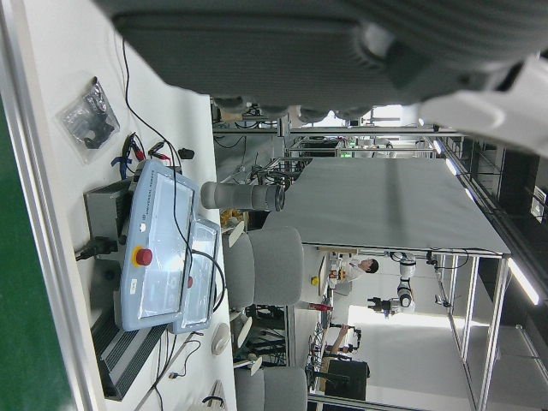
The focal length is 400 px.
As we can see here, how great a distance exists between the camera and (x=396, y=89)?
8.4cm

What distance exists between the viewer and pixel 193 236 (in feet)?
2.959

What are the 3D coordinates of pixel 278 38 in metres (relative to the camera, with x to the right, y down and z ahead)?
(0.001, -0.031, 0.075)

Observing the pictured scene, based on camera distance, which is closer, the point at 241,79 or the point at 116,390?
the point at 241,79

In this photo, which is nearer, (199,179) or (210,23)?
(210,23)

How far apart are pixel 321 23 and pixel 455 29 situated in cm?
2.2

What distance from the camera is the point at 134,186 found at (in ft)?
2.292

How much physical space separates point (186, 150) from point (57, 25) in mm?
426

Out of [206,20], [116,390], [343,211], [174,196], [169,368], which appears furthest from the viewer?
[343,211]

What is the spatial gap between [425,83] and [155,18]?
55 millimetres

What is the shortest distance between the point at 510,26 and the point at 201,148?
1069 millimetres

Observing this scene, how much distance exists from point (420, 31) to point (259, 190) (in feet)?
3.316

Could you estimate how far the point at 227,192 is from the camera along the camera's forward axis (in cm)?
109.4

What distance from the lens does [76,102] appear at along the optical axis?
0.638 m

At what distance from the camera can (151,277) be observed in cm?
71.4

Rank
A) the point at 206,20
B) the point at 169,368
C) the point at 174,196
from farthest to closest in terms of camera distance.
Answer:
the point at 169,368, the point at 174,196, the point at 206,20

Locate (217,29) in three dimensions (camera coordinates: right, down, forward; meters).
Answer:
(-0.011, -0.033, 0.076)

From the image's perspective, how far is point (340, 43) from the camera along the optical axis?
74mm

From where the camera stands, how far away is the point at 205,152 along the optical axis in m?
1.122

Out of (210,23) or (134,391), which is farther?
(134,391)

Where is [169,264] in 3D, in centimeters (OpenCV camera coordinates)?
(-21.0, 11.9, 78.2)

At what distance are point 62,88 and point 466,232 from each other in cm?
197.5

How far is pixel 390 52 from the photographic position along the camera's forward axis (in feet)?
0.256
